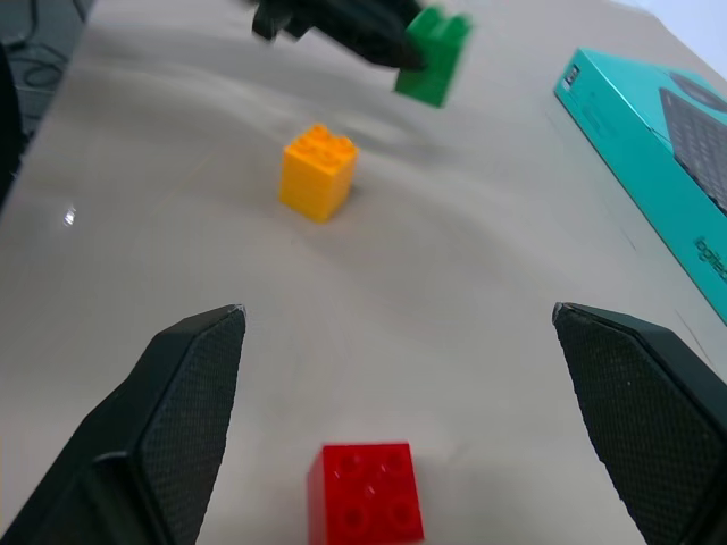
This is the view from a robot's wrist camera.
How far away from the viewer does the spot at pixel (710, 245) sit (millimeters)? around 308 mm
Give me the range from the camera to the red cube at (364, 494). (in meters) around 0.134 m
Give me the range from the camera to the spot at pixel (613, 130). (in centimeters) around 38.9 cm
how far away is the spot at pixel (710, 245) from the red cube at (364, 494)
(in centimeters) around 31.2 cm
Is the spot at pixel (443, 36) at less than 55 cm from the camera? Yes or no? yes
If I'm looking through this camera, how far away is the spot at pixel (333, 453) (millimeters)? around 141 mm
